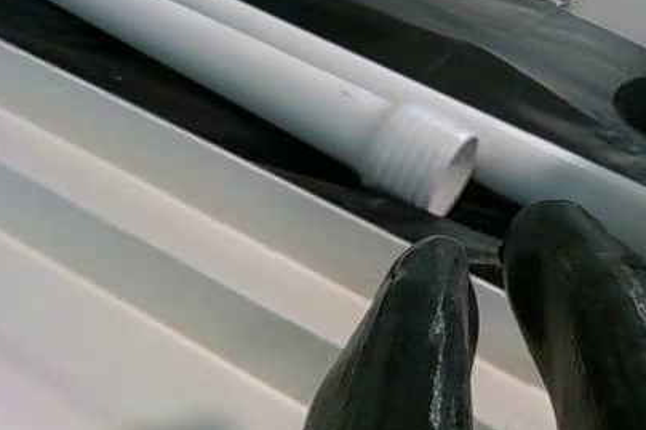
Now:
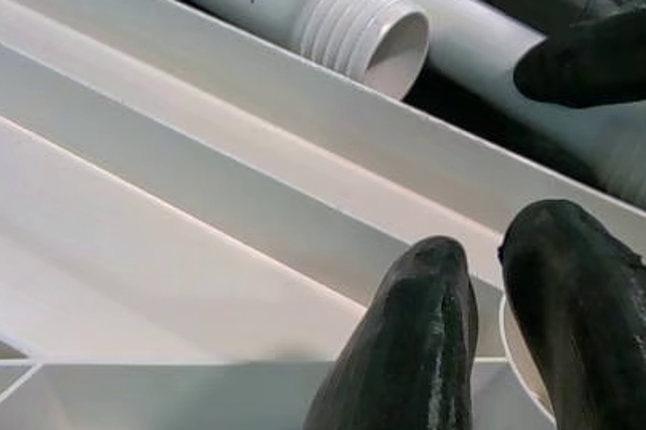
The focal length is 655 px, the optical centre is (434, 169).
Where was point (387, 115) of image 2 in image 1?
hidden
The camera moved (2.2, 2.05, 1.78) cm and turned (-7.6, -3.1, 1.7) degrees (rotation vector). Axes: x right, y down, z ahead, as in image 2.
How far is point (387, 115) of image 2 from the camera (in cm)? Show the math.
Match in image 1: hidden, so can't triangulate
Depth by eye: about 20.7 cm
